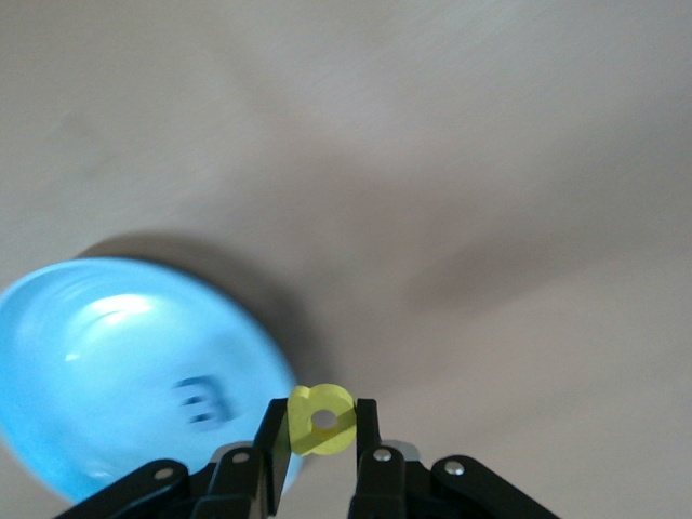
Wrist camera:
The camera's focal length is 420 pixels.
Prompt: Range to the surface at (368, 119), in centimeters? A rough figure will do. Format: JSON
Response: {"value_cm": 20}

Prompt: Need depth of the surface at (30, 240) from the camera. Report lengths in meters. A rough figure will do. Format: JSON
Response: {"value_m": 0.24}

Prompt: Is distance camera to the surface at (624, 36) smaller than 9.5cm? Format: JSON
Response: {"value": false}

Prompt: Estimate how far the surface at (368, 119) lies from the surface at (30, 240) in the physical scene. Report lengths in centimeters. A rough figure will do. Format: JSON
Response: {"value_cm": 21}

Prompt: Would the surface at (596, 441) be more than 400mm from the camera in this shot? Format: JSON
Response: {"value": false}

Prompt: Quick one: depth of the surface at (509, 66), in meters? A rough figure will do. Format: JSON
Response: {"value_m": 0.18}

